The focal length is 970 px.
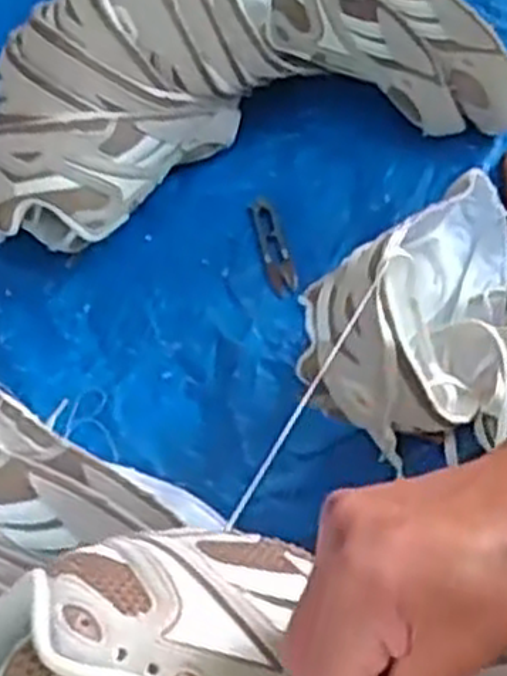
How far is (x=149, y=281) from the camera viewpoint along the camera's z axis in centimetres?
85.1

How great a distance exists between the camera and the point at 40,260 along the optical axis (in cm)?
88.1

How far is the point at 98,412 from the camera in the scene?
0.799 metres

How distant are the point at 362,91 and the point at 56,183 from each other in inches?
12.13

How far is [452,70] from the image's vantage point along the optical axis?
0.836 meters

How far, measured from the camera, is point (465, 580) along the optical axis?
274mm

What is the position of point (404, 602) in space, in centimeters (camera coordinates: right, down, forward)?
(4.1, 7.1, 27.2)

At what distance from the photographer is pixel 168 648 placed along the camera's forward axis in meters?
0.334

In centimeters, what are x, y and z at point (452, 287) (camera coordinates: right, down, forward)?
(16.8, -4.3, 81.4)

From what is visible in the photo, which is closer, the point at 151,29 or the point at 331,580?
the point at 331,580

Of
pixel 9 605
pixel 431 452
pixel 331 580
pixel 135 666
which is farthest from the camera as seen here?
pixel 431 452

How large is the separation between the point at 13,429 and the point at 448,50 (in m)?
0.486

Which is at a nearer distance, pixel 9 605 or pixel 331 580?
pixel 331 580

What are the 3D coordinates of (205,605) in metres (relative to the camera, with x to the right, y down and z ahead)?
(-0.016, 0.091, 0.349)

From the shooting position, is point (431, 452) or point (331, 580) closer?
point (331, 580)

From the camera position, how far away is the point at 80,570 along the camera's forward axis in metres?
0.357

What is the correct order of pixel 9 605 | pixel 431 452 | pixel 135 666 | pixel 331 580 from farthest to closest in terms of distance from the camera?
pixel 431 452, pixel 9 605, pixel 135 666, pixel 331 580

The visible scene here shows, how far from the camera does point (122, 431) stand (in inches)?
31.04

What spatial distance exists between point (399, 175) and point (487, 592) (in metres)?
0.656

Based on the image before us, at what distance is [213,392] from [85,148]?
22.1 cm

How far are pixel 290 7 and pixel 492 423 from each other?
0.384m

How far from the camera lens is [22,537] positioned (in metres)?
0.622

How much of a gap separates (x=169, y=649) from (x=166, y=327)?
0.509 meters
